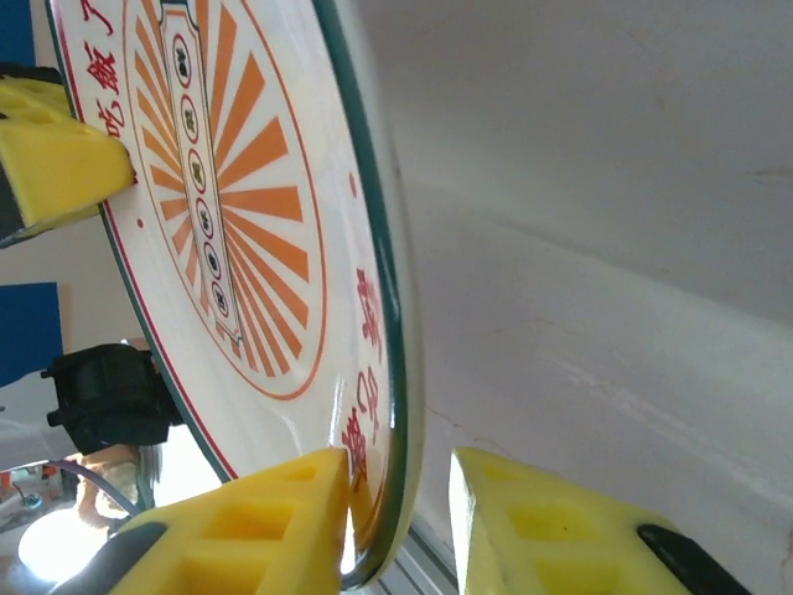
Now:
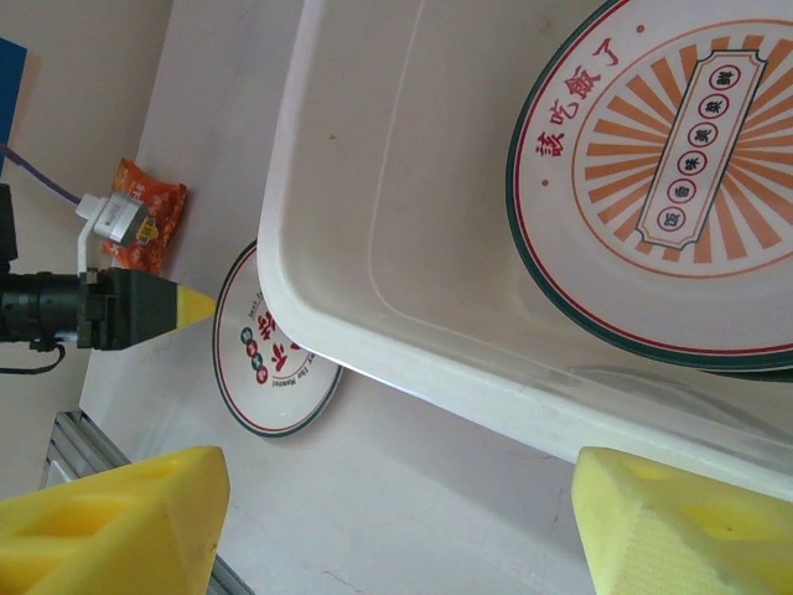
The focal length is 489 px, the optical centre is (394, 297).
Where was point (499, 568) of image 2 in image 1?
[707, 395]
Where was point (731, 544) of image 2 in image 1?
on the gripper
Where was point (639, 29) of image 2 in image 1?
out of view
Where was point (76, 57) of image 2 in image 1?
out of view
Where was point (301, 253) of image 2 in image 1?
out of view
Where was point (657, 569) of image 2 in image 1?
on the gripper
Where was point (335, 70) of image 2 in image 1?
out of view
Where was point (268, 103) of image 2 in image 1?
out of view
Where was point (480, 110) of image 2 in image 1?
out of view
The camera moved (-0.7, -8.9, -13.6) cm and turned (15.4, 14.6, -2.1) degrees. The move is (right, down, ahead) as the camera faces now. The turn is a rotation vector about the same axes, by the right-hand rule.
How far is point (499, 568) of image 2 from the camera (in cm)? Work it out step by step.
Same point in image 1: (707, 395)
Lens distortion: small
Without the rotation = (707, 395) rotated by (-15.4, -14.6, 2.1) degrees = (566, 531)
Disparity in x = 566 - 499 = 67 px
Pixels from centre = 566 - 394 = 172 px
Depth = (focal length * move right - pixels from centre * move ahead) / disparity = (489 * (-0.7) - 172 * (-13.6)) / 67 = (-342.3 - (-2339.2)) / 67 = 1996.9 / 67 = 29.8 cm
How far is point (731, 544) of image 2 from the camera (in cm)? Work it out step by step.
Same point in image 1: it moves with the camera, so can't triangulate
Depth by eye ~ 6.0 cm
